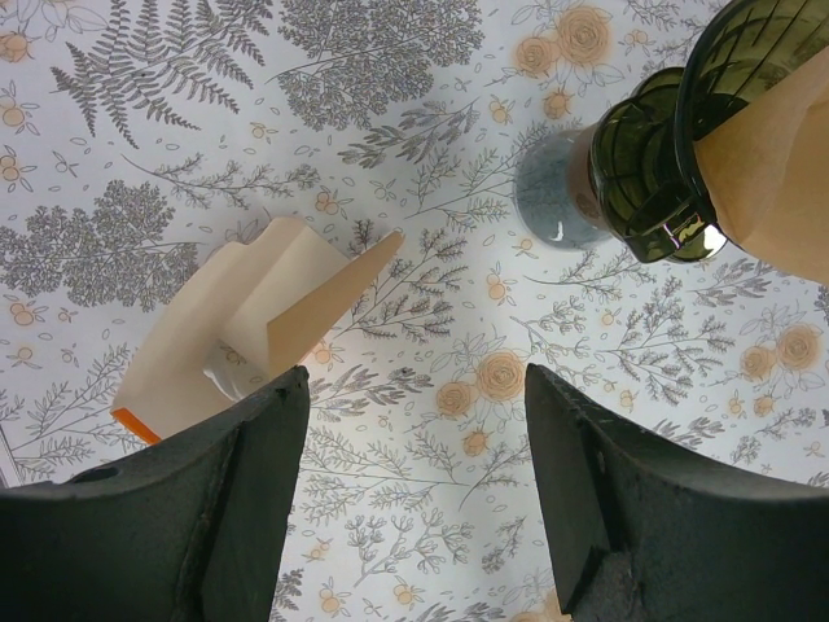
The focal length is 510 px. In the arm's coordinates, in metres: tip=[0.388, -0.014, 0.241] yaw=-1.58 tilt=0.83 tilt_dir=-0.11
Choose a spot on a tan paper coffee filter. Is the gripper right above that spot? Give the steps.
Tan paper coffee filter: at (764, 162)
Going straight down, the gripper lands at: (384, 325)
Gap right in the image ≈ 0.105 m
Gap up in the image ≈ 0.064 m
Image right, in the arm's axes = (cos(yaw), sin(yaw)) = (cos(-1.58), sin(-1.58)) = (-0.009, -1.000)
Image up, in the arm's axes = (-sin(yaw), cos(yaw)) = (1.000, -0.009)
Move = gap right × image right + gap up × image up = 0.105 × (-0.009, -1.000) + 0.064 × (1.000, -0.009) = (0.063, -0.106) m
New position = tip + move = (0.388, -0.014) + (0.063, -0.106) = (0.451, -0.120) m
Length of the move = √(0.063² + (-0.106)²) = 0.123 m
Lined up (within 0.02 m)? 0.123 ≥ 0.02, so no
